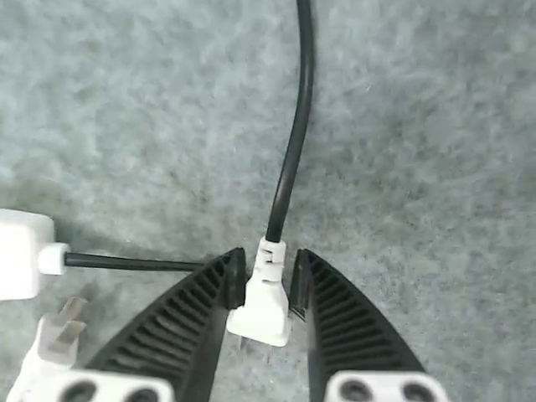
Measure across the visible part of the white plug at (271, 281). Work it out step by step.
Actual size ≈ 3.8 cm
Edge pixels: (254, 339), (284, 242)
Size in pixels = √((284 - 254)² + (339 - 242)²) = 102 px
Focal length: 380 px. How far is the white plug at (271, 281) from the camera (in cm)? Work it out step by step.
Depth = focal length × actual size / size in pixels = 380 × 3.8 / 102 = 14.2 cm
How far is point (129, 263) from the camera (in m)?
0.142
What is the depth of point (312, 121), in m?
0.136
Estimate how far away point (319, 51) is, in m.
0.132
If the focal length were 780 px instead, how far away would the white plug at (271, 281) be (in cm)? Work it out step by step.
Depth = focal length × actual size / size in pixels = 780 × 3.8 / 102 = 29.1 cm
